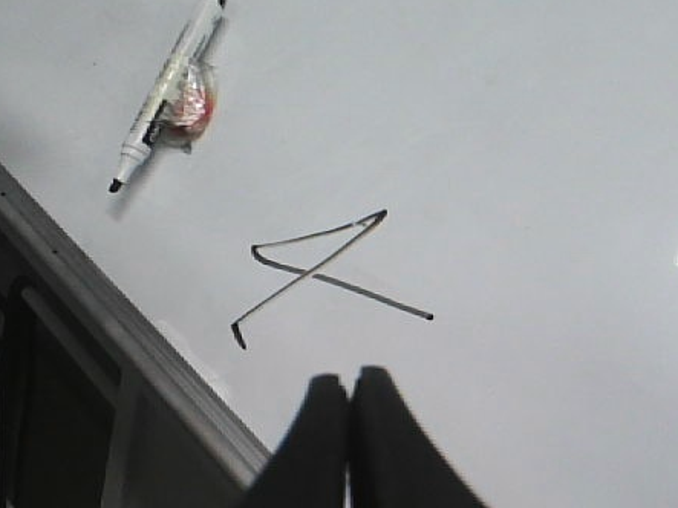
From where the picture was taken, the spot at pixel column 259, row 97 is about 42.7 centimeters away.
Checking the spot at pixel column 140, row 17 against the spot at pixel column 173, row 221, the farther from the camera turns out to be the spot at pixel column 140, row 17.
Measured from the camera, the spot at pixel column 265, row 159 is 40.6 centimeters away.
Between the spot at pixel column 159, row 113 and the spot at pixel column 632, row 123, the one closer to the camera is the spot at pixel column 632, row 123.
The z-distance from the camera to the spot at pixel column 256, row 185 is 40.1 centimeters.
